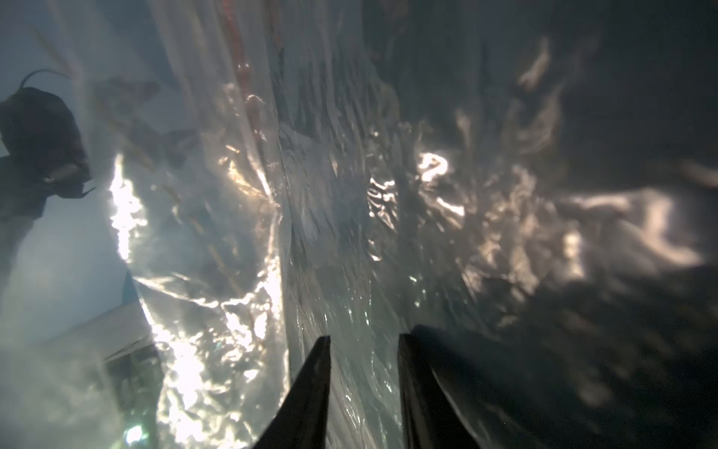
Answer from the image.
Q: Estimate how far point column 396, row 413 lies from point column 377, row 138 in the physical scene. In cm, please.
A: about 11.3 centimetres
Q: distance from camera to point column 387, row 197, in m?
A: about 0.087 metres
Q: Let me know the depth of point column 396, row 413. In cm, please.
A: about 11.5 centimetres
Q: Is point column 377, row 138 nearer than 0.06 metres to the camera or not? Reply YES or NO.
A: NO
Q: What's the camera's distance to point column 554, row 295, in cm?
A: about 5.0 centimetres
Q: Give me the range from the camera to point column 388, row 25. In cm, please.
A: about 6.8 centimetres
